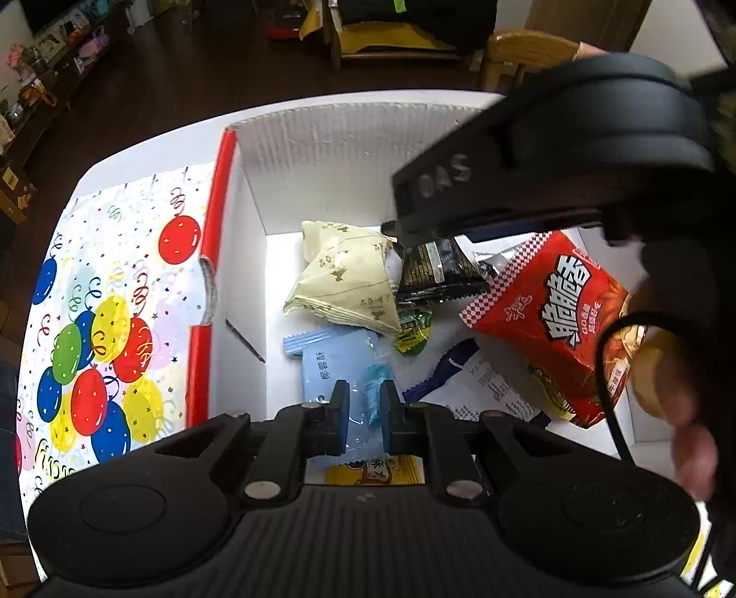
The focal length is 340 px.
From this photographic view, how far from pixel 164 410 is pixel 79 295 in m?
0.145

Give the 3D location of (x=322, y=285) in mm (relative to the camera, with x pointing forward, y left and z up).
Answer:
(184, 22, 11)

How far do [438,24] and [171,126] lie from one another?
1.426 m

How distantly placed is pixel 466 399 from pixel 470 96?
0.347 meters

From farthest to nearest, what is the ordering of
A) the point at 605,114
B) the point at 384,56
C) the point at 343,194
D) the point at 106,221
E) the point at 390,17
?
1. the point at 384,56
2. the point at 390,17
3. the point at 106,221
4. the point at 343,194
5. the point at 605,114

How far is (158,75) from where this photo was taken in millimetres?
1645

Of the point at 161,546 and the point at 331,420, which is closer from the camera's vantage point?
the point at 161,546

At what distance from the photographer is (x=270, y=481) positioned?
0.062m

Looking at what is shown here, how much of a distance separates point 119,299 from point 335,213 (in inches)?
7.47

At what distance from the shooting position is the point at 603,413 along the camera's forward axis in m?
0.148

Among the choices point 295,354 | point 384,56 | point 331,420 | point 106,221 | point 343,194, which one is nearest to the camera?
point 331,420

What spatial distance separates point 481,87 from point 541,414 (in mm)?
604

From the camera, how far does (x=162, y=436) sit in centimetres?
19.1

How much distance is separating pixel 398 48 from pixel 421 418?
6.354 feet

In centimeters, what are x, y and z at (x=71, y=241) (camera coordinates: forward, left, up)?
(25.3, 30.1, 6.7)

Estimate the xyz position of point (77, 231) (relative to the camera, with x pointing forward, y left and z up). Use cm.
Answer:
(25.8, 29.8, 7.8)

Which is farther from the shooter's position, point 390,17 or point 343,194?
point 390,17

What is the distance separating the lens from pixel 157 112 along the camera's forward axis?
144.2cm

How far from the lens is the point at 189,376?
0.107 metres

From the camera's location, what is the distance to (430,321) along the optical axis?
0.692ft

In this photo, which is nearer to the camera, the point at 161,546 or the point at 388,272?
the point at 161,546

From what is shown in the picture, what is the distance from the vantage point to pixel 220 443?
0.074 metres

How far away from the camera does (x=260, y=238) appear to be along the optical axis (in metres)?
0.227
